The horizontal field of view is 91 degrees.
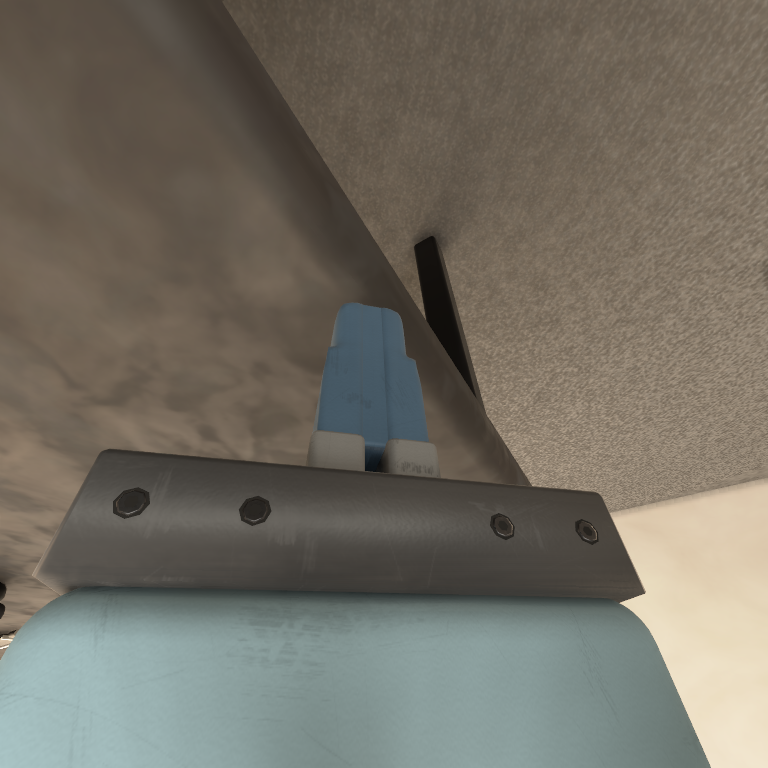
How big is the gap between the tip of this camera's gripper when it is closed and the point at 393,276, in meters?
0.064

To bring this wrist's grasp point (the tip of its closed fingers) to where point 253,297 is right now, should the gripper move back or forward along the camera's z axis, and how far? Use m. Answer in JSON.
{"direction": "forward", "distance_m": 0.027}

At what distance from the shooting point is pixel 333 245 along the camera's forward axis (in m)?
0.145

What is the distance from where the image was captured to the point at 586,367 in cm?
131.7

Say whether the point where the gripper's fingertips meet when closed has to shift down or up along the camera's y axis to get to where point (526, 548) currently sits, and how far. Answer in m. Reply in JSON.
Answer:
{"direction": "down", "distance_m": 0.041}

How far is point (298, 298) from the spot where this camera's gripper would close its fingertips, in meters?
0.046

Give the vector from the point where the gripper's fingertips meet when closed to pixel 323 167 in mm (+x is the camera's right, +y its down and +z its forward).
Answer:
(-15, -72, 15)

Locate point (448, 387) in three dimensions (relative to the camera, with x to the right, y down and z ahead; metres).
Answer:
(0.037, 0.002, 0.214)

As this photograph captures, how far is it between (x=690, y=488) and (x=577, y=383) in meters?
1.297

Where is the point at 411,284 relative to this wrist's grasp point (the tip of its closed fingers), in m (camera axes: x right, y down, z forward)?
(0.086, -0.267, 0.919)

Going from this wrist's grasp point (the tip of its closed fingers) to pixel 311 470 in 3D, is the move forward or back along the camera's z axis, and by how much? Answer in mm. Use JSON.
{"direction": "back", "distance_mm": 64}

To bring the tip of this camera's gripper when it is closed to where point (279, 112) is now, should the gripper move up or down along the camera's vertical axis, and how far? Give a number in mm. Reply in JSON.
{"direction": "up", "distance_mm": 79}

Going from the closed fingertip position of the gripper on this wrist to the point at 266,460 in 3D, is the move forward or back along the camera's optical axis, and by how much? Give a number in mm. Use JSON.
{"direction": "forward", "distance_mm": 121}

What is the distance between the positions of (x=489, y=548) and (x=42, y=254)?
0.600 ft

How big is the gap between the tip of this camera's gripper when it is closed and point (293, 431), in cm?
11.6

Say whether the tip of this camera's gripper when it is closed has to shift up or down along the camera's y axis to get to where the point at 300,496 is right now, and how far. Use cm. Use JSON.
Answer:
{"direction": "down", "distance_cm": 3.1}

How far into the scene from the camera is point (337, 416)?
0.275 ft

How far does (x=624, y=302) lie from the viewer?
1.116m

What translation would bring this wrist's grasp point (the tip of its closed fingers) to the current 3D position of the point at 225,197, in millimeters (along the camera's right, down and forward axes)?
(-46, -52, -3)

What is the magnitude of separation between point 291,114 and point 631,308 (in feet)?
4.189
